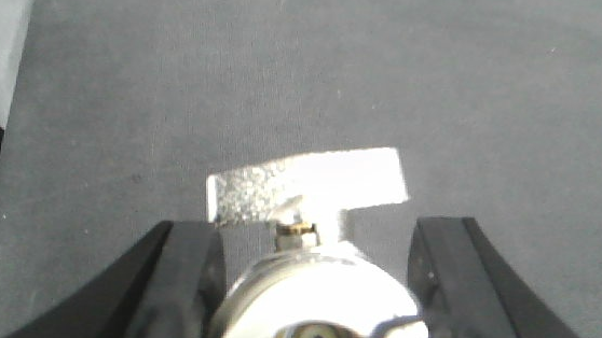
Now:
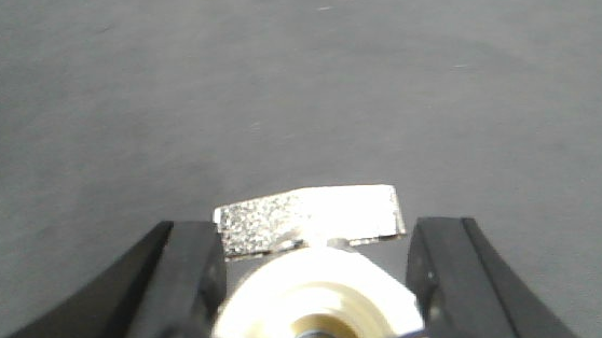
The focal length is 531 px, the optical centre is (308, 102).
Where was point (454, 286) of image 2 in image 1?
on the gripper
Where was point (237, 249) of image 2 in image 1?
moved
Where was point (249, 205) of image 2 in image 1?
moved
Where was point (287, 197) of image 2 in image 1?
moved
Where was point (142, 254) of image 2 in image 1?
on the gripper
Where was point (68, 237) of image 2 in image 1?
[12, 268]
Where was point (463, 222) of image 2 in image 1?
on the gripper
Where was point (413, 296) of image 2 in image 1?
on the gripper
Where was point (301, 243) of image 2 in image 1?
moved
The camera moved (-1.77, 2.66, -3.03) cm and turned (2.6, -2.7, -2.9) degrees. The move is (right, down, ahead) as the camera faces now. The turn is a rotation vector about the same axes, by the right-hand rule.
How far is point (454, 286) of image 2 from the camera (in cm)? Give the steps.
Match in image 1: it moves with the camera, so can't triangulate
Depth by eye: about 9.0 cm
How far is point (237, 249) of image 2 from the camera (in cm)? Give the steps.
Match in image 1: it moved, so can't triangulate
Depth by eye: about 14.5 cm
